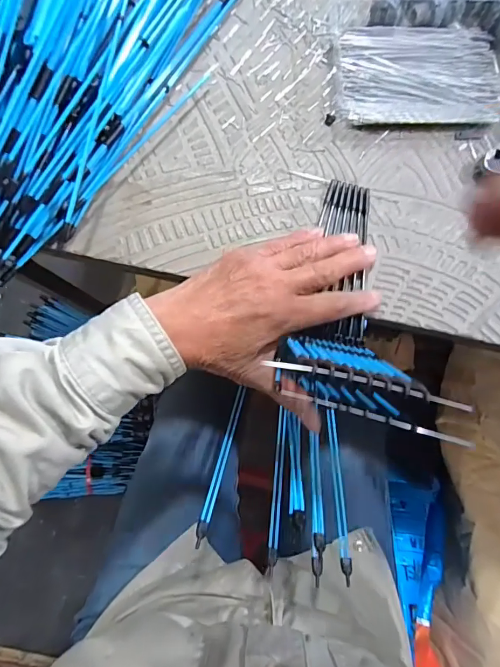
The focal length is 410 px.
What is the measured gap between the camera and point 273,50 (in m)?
0.332

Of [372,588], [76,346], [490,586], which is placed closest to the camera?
[76,346]

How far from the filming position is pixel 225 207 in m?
0.311

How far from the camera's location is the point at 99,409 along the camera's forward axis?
0.244 meters

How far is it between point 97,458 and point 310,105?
0.823m

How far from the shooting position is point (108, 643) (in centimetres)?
23.3

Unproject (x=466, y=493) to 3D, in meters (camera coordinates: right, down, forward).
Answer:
(0.433, 0.318, 0.809)

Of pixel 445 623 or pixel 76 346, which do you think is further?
pixel 445 623

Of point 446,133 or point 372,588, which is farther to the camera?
point 372,588

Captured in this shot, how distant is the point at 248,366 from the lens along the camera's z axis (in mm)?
266

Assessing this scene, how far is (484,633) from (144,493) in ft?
2.409

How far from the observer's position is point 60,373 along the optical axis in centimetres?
23.7

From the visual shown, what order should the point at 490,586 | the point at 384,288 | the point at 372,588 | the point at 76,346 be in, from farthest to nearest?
the point at 490,586
the point at 372,588
the point at 384,288
the point at 76,346

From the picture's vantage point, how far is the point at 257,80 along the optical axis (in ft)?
1.076

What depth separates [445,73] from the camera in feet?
1.068

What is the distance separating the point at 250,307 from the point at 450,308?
15.7 cm

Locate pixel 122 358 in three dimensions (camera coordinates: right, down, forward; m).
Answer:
(-0.074, 0.014, 0.240)

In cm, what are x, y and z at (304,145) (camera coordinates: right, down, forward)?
(4.3, -14.7, 32.1)

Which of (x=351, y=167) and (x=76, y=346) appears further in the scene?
(x=351, y=167)

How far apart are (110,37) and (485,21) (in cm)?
29.3

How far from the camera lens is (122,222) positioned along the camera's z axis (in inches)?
12.03

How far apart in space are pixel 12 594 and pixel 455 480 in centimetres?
99.6

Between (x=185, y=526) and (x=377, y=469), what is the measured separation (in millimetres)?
233
